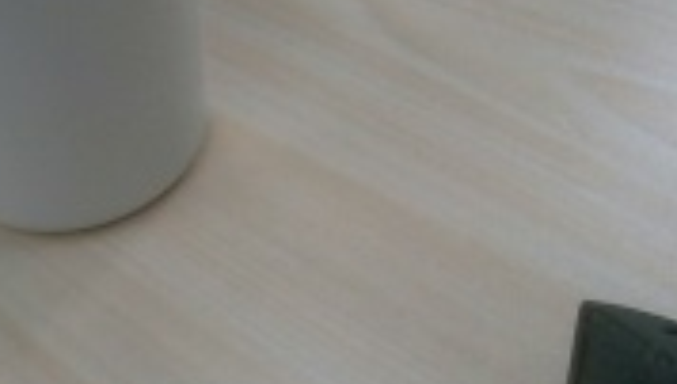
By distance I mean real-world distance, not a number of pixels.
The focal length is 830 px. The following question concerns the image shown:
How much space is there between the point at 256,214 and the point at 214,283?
2.2 centimetres

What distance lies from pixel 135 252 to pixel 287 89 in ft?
0.220

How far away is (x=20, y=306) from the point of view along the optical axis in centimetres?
17.8

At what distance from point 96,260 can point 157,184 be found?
23 mm

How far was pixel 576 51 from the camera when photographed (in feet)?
0.791

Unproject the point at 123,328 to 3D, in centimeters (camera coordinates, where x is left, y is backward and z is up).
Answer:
(4.7, -17.5, -3.0)

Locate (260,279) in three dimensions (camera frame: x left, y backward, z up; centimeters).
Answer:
(1.8, -18.5, -2.0)

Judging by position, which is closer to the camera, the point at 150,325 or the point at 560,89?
the point at 150,325

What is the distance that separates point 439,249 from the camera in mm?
192

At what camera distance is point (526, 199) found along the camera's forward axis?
0.203 meters

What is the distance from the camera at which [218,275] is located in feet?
0.609

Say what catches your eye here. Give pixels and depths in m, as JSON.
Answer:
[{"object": "cup", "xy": [9, 28], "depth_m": 0.150}]

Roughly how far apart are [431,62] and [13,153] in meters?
0.118

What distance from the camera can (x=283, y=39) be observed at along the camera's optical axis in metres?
0.246

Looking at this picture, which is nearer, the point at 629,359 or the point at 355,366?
the point at 629,359

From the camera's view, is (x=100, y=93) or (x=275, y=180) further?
(x=275, y=180)

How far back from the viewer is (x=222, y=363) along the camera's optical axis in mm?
169

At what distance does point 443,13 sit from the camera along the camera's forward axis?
254mm
